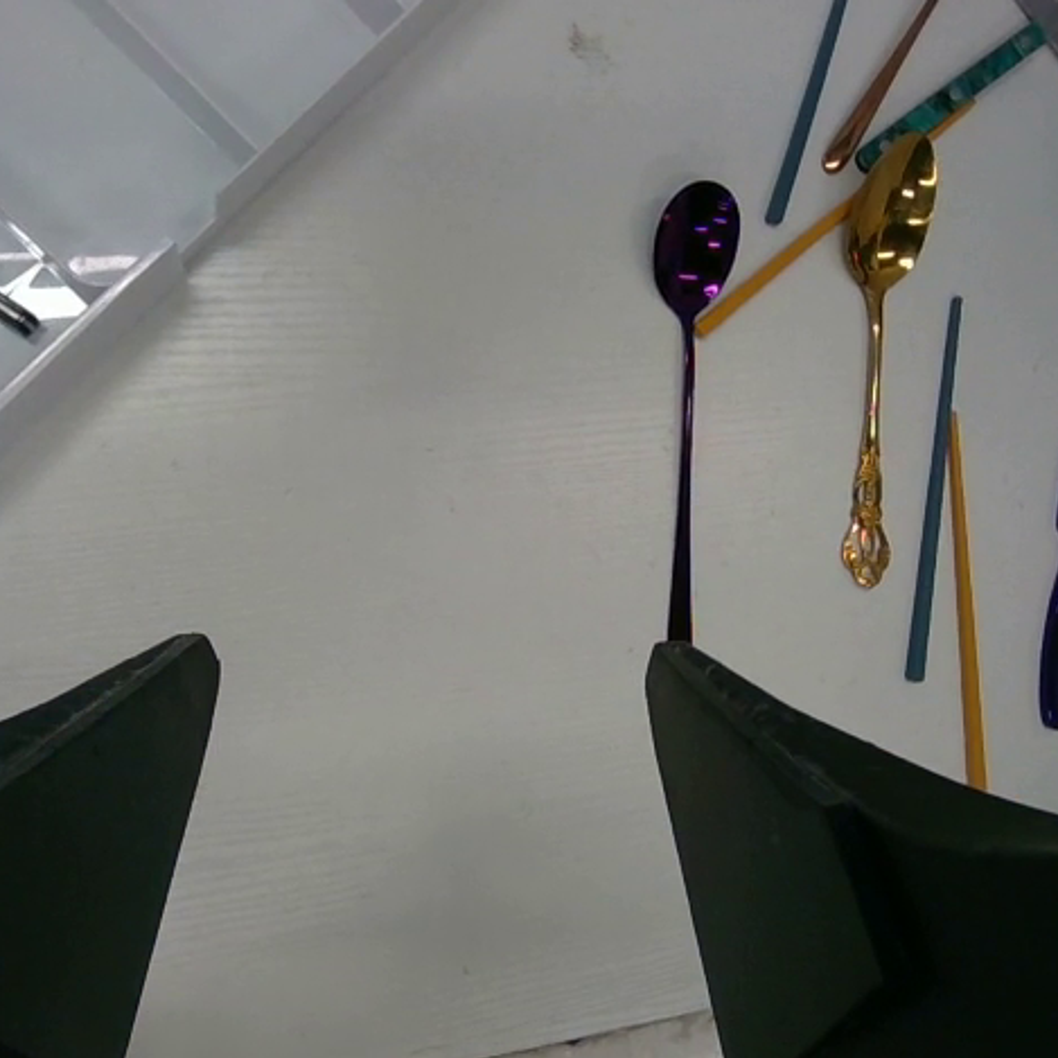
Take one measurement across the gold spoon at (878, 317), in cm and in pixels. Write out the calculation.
Real size ≈ 18.9 cm
Opposite edges: (846, 569), (901, 144)
Size in pixels = √((901 - 846)² + (569 - 144)²) = 429 px
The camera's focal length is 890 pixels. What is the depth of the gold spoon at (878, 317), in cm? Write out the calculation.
Distance = focal length × real size / size in pixels = 890 × 18.9 / 429 = 39.2 cm
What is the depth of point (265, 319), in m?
0.351
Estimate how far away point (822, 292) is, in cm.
40.6
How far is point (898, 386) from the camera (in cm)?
41.6
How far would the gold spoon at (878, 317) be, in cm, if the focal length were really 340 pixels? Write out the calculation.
Distance = focal length × real size / size in pixels = 340 × 18.9 / 429 = 15.0 cm
